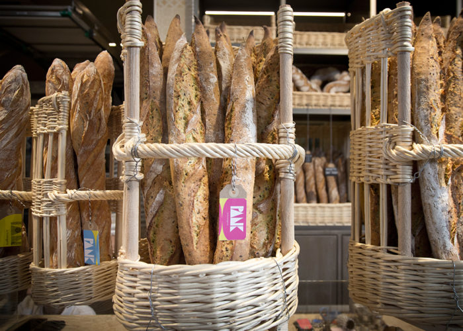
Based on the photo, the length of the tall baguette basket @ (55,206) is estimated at 51.1 cm.
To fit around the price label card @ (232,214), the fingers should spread 4.8 cm.
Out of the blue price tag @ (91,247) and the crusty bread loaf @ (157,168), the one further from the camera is the blue price tag.
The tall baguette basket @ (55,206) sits 106.4 cm from the camera.
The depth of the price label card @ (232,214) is 80.3 cm.
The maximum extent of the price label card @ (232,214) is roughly 10.1 cm.
